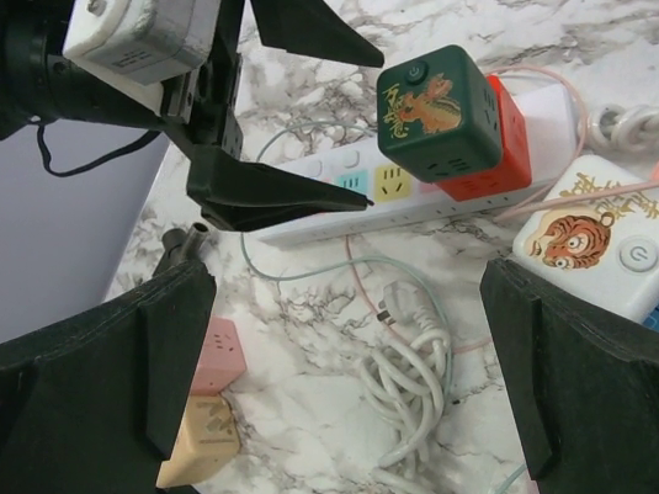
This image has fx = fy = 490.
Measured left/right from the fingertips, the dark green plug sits 5cm right.
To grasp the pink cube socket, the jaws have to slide left.
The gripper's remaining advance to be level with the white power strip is 23cm.
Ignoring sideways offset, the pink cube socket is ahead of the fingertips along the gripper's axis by 10cm.
